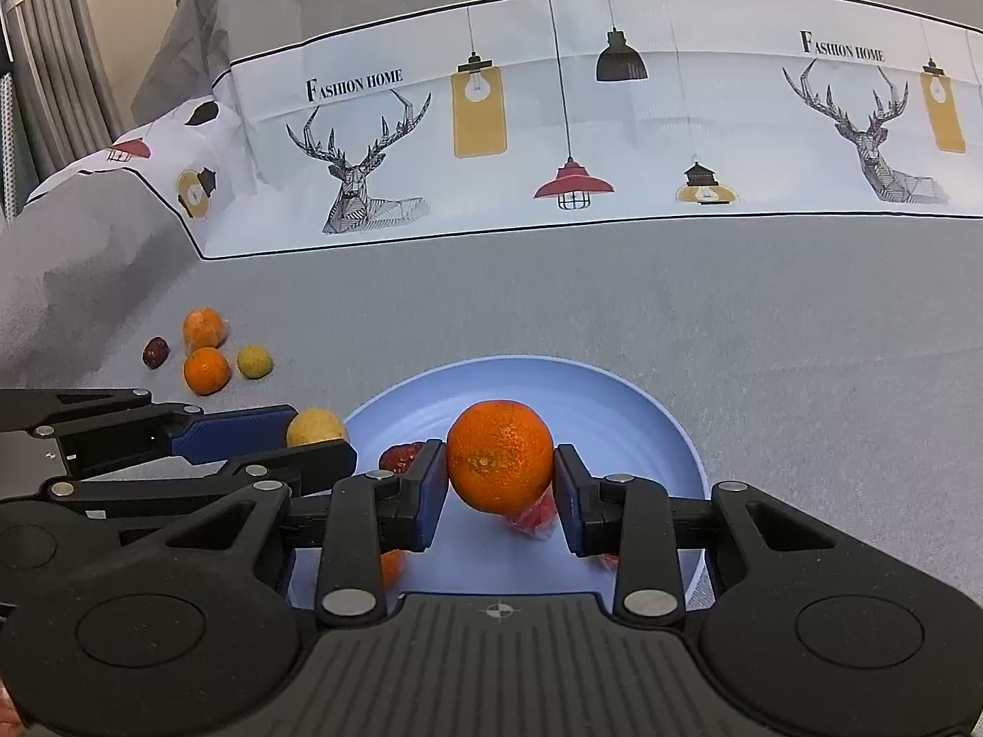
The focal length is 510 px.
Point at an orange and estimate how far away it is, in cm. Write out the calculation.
Location: (499, 445)
Opposite edges: (499, 400), (499, 514)
Apparent span = 514 - 400 = 114 px
Actual span: about 3.2 cm
Depth = focal length * actual span / apparent span = 510 * 3.2 / 114 = 14.3 cm
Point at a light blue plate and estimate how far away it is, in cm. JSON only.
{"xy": [617, 426], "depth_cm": 25.9}
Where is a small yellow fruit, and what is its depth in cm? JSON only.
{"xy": [313, 426], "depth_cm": 18.7}
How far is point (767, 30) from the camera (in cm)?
45.7
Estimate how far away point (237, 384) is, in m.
0.354
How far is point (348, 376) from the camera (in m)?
0.344
